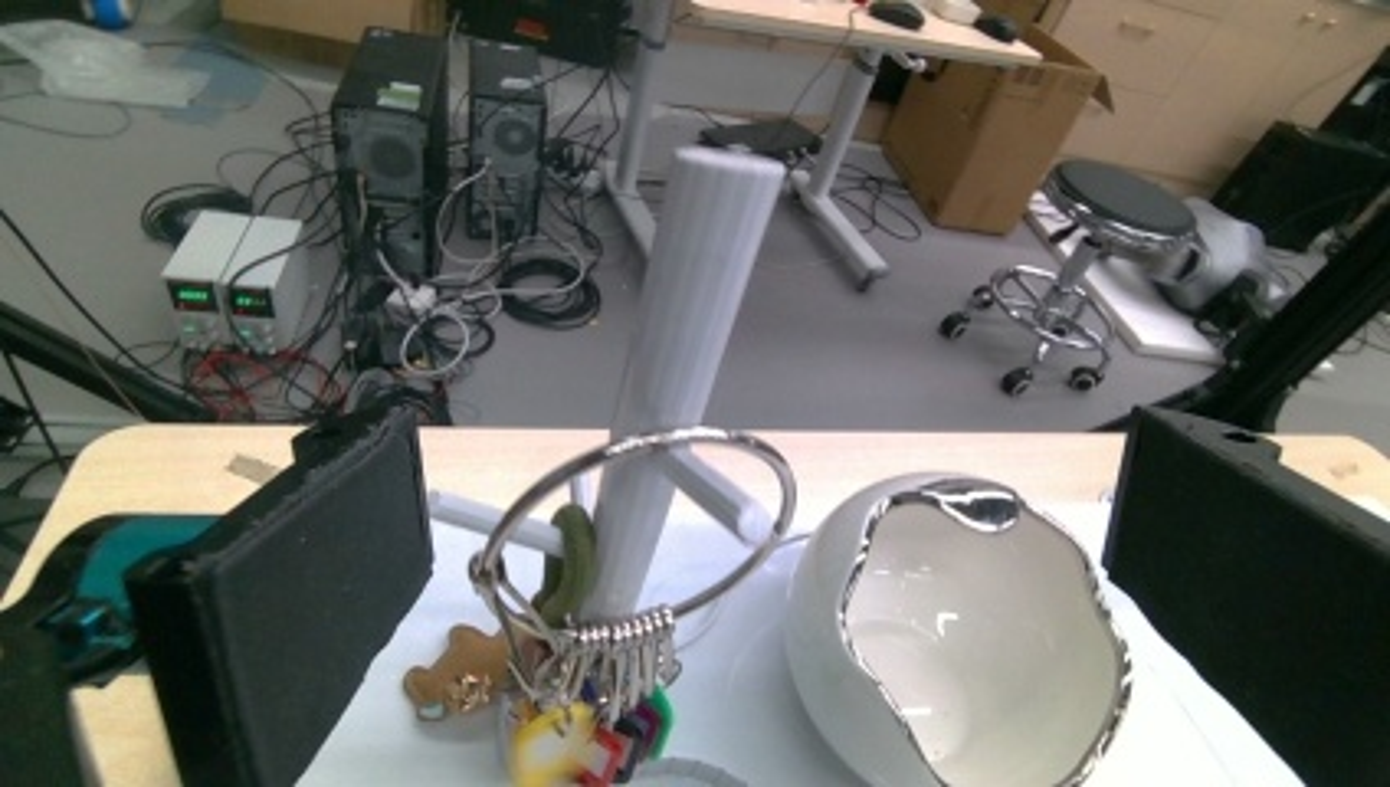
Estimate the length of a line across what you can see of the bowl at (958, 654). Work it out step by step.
Real size ≈ 13.7 cm
Edge pixels: (785, 631), (1116, 631)
Size in pixels = 1116 - 785 = 331 px
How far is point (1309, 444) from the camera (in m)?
0.64
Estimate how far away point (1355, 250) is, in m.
1.14
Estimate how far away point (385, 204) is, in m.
1.38
